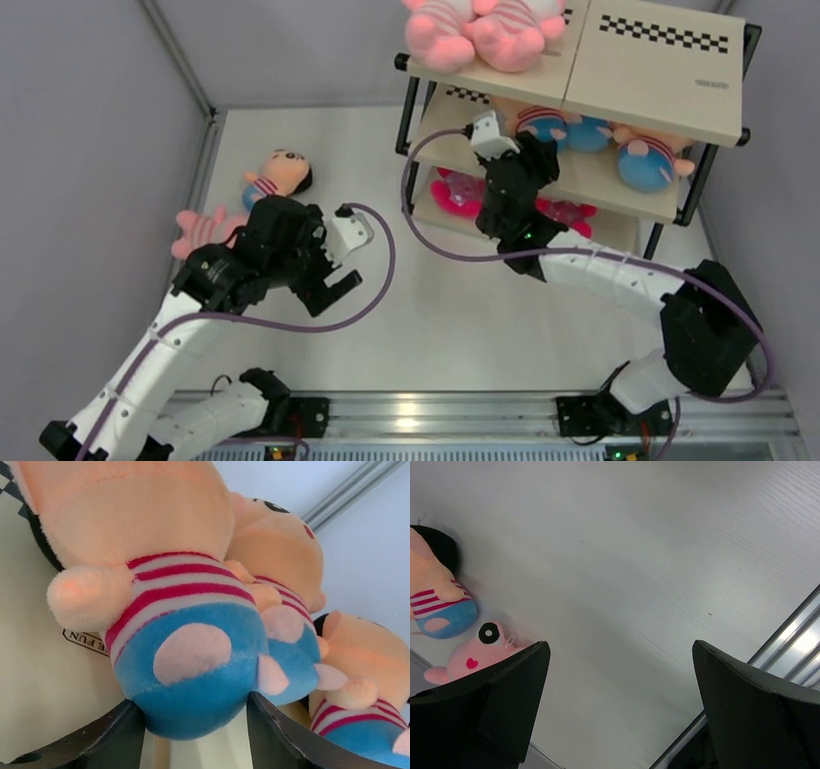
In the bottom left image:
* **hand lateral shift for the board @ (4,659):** left 0.083 m
